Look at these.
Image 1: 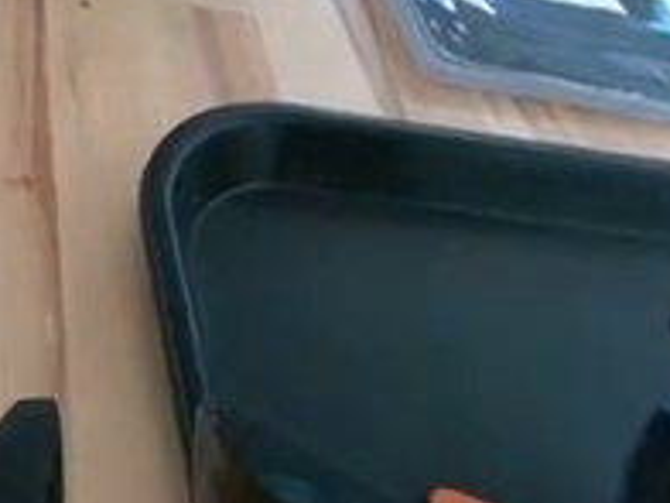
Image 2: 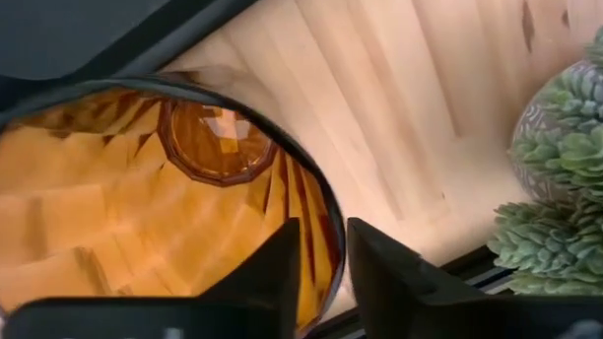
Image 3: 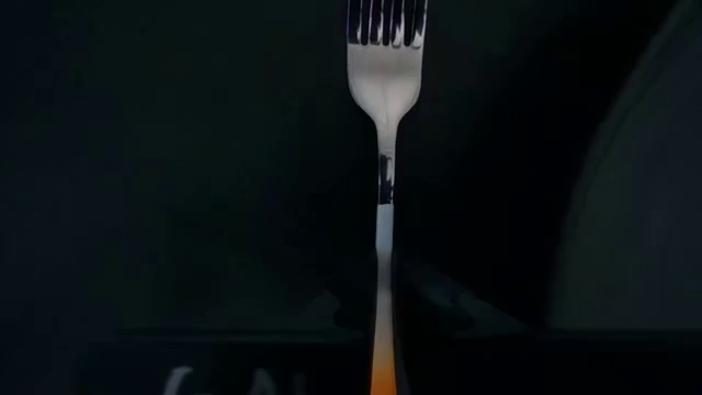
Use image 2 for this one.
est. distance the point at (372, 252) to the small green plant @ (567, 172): 10.2 centimetres
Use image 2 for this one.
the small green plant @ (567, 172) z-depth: 13.0 centimetres
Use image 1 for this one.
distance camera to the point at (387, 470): 32.2 centimetres
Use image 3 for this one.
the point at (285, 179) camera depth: 10.0 centimetres
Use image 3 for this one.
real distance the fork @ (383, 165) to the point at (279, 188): 3.0 centimetres
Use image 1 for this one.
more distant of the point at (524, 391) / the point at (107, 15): the point at (107, 15)
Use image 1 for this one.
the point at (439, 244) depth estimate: 40.8 centimetres
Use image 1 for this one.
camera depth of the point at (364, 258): 38.5 centimetres
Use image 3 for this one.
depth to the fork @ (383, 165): 10.0 centimetres
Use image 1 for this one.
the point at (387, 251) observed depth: 39.3 centimetres
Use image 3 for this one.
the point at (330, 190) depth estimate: 10.1 centimetres
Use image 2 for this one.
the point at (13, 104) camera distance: 14.9 centimetres
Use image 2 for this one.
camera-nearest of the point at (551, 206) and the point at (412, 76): the point at (551, 206)
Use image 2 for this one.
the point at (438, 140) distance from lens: 19.9 centimetres
